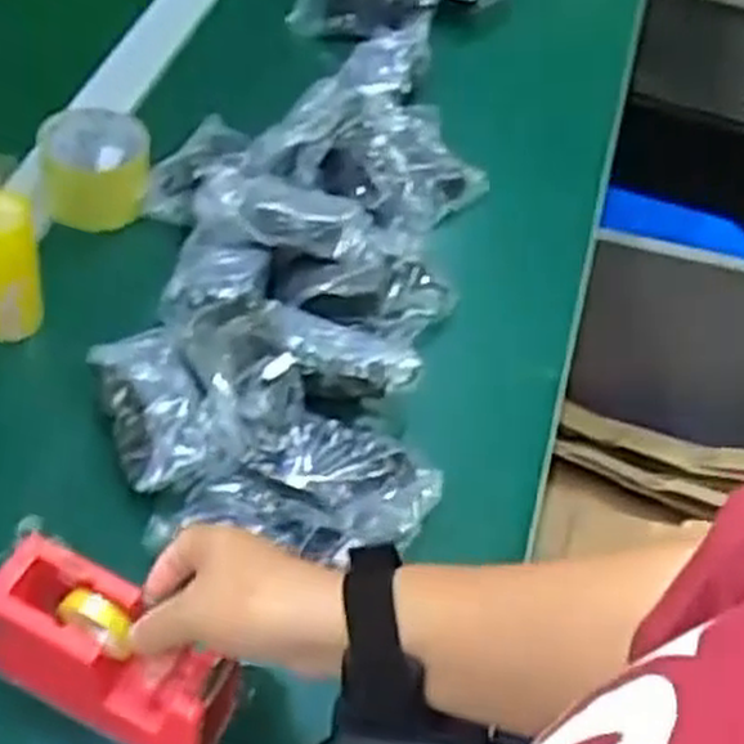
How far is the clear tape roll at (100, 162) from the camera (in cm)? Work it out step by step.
Edges: (95, 107), (95, 233)
Actual size ≈ 10.0 cm
Size in pixels = 233 - 107 = 126 px
Focal length ≈ 1010 px
Distance = focal length · actual size / size in pixels = 1010 · 10.0 / 126 = 80.2 cm
